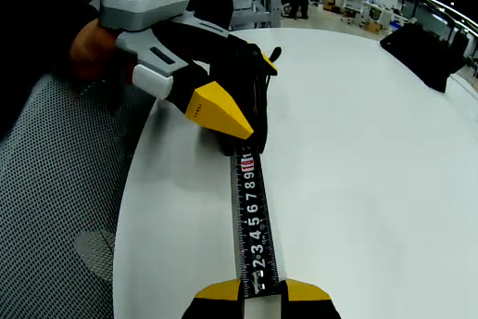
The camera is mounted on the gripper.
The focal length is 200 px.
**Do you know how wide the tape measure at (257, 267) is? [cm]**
2.3 cm.

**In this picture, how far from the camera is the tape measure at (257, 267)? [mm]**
111 mm.

